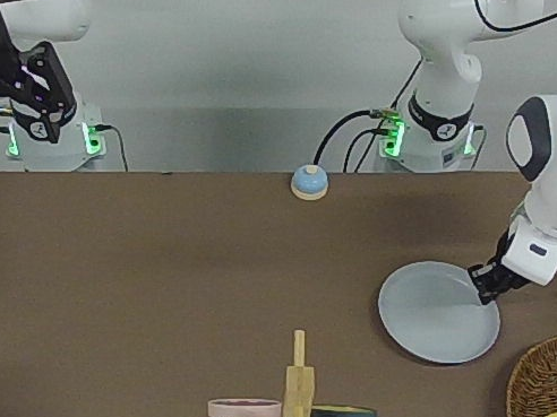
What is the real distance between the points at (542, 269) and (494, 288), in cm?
15.7
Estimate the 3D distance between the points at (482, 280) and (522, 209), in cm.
14.0
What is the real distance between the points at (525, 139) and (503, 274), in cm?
21.1
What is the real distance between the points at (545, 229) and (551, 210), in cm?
3.1
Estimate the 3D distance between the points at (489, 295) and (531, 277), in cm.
18.3
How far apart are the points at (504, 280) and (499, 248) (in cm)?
5.7
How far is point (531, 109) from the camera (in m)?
0.863
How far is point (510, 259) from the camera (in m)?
0.884
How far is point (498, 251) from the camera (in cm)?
97.5
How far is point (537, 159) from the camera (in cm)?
85.0
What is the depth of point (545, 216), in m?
0.864
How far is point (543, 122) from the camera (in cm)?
84.7
